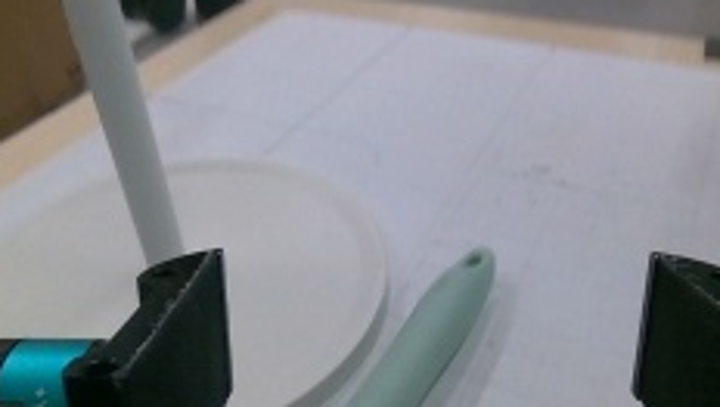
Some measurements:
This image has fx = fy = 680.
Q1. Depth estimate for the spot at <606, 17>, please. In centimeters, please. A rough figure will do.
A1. 229 cm

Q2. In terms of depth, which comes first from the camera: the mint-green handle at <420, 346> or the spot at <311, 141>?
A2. the mint-green handle at <420, 346>

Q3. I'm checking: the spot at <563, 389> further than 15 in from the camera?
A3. no

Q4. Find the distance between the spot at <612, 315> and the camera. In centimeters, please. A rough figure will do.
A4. 30 cm

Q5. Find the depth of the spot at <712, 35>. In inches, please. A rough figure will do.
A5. 84 in

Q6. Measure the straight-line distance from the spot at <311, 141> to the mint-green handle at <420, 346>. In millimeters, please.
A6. 215 mm

